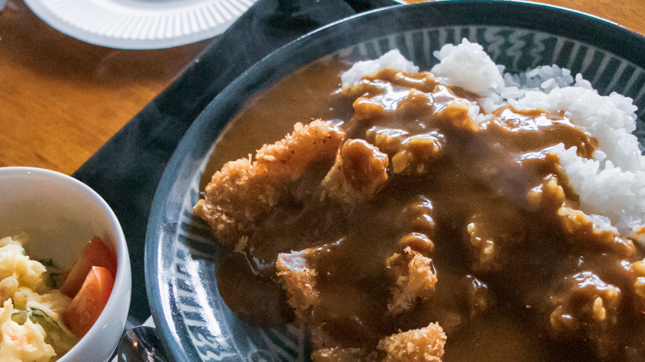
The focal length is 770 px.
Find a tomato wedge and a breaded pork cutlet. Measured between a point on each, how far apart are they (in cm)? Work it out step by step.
Tomato wedge: at (88, 300), depth ≈ 28.0 cm
Breaded pork cutlet: at (263, 180), depth ≈ 30.1 cm
Offset in the image plane ≈ 7.8 cm
Depth offset = 30.1 - 28.0 = 2.1 cm
Straight-line distance = sqrt(offset in the image plane^2 + depth offset^2) = sqrt(7.8^2 + 2.1^2) = 8.1 cm
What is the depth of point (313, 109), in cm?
33.4
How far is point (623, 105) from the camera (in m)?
0.306
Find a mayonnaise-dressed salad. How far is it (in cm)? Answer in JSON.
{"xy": [6, 318], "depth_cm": 26.6}
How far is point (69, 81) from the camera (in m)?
0.400
